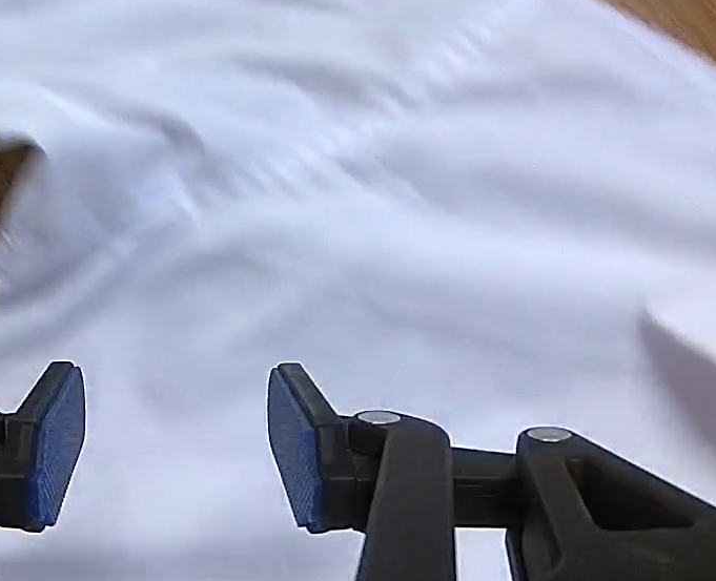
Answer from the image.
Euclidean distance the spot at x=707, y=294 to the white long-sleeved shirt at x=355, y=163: 5 inches
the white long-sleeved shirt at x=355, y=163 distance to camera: 10 inches
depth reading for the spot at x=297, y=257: 9 inches
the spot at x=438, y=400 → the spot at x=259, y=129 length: 4 inches
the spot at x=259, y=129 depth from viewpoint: 9 inches
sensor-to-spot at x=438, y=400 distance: 9 inches
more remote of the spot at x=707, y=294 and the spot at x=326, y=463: the spot at x=707, y=294
